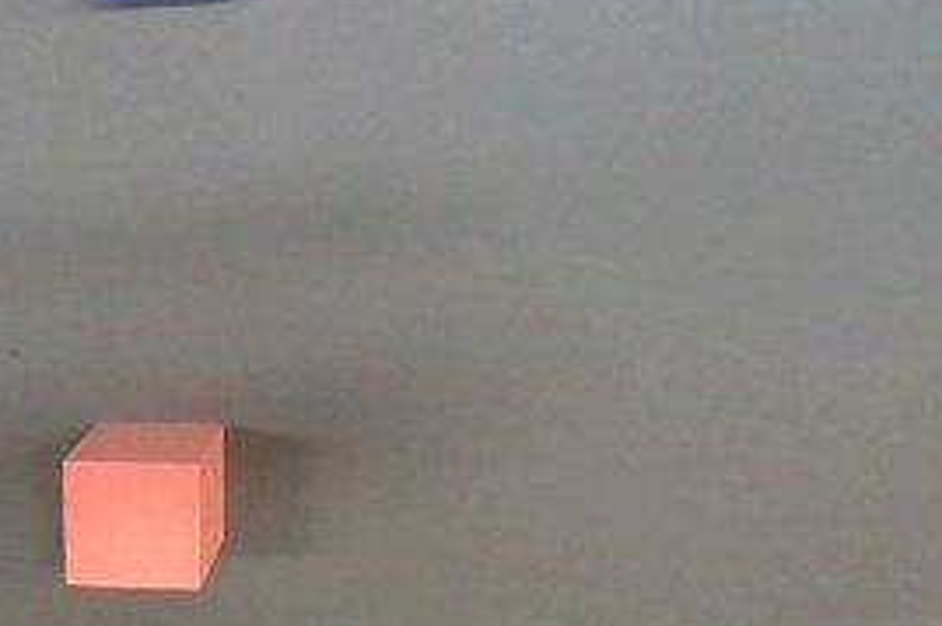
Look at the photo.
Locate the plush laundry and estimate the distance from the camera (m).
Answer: No plush laundry in view, so I can't say.
